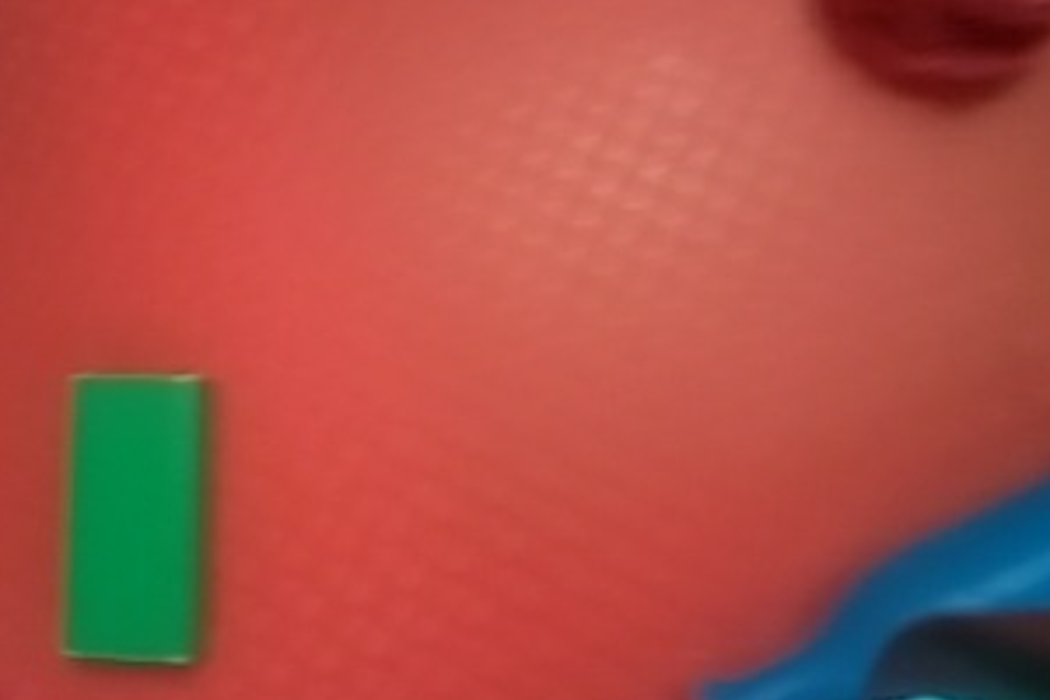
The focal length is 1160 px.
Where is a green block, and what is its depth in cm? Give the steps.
Position in the image: (141, 425)
Edge pixels: (131, 659), (143, 375)
Size in pixels = sqrt((143 - 131)**2 + (659 - 375)**2) = 284 px
True size ~ 7.0 cm
Distance from the camera = focal length * true size / size in pixels = 1160 * 7.0 / 284 = 28.6 cm
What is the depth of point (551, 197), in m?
0.292
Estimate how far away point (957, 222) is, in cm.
27.9
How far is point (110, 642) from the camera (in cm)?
28.5
